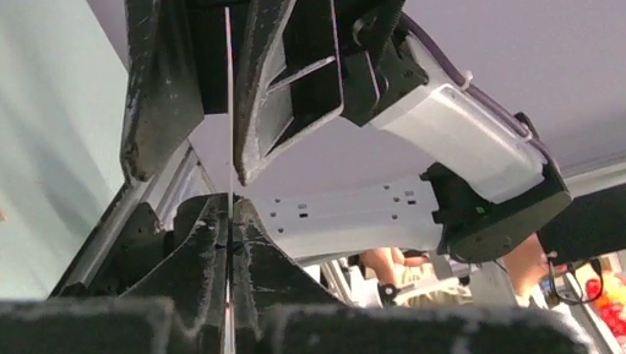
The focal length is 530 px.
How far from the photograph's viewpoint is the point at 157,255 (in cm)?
55.3

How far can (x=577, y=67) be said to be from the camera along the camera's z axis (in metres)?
0.755

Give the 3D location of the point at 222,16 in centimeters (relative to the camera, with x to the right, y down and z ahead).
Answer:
(-4.0, -7.0, 22.1)

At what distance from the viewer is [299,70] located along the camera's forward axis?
0.678ft

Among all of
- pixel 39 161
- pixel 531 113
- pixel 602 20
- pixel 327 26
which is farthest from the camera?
pixel 531 113

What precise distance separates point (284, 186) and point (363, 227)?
1.236 ft

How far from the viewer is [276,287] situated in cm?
8.5

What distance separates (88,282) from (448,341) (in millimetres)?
533

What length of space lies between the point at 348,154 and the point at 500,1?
0.988ft

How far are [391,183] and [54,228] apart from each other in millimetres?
332

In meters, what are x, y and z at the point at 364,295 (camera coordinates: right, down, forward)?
(0.139, 0.339, 1.576)

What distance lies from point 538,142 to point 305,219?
0.217 metres

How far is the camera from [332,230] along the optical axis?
0.514 metres

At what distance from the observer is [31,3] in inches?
21.49

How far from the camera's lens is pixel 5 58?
48.1 cm

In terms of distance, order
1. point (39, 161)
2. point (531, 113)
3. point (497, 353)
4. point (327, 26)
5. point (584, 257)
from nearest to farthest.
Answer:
1. point (497, 353)
2. point (327, 26)
3. point (39, 161)
4. point (531, 113)
5. point (584, 257)

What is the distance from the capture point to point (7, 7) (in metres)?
0.507

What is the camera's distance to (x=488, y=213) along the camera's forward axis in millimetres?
495

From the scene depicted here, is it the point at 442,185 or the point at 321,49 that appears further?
the point at 442,185

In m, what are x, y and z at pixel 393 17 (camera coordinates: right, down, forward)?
(0.046, -0.094, 0.313)

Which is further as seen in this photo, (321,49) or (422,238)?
(422,238)

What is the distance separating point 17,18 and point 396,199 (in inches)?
17.22

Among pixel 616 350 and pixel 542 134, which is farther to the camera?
pixel 616 350
